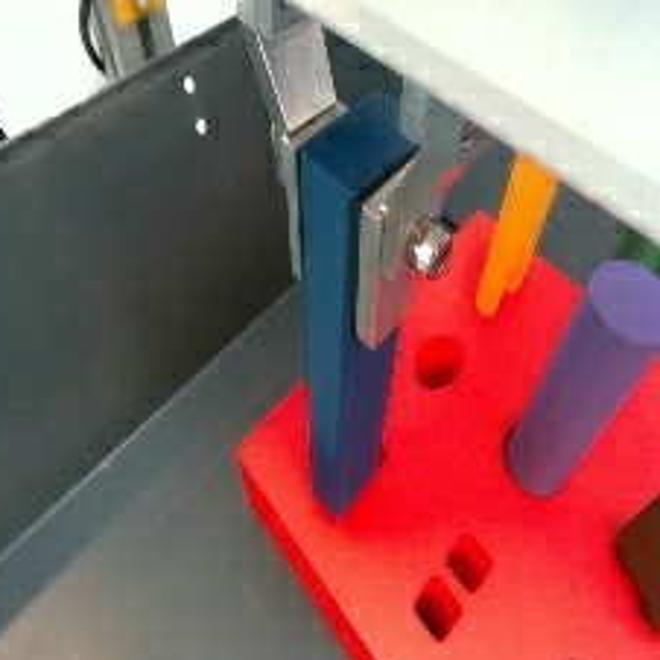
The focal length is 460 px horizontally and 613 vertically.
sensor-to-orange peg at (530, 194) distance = 24 centimeters.
